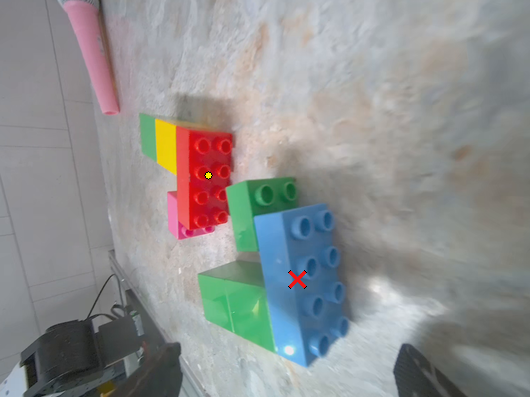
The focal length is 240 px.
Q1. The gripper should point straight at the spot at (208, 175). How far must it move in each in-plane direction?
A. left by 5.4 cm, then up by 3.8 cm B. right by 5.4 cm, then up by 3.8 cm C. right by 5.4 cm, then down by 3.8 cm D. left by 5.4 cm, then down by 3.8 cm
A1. A. left by 5.4 cm, then up by 3.8 cm

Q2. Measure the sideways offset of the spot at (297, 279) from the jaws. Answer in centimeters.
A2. right by 0.4 cm

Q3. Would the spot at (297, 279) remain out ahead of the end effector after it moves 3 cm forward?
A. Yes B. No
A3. B. No

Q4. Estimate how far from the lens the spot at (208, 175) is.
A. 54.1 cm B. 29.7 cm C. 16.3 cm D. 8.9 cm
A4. C. 16.3 cm

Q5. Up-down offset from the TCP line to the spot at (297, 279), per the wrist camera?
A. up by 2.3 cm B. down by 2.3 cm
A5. A. up by 2.3 cm

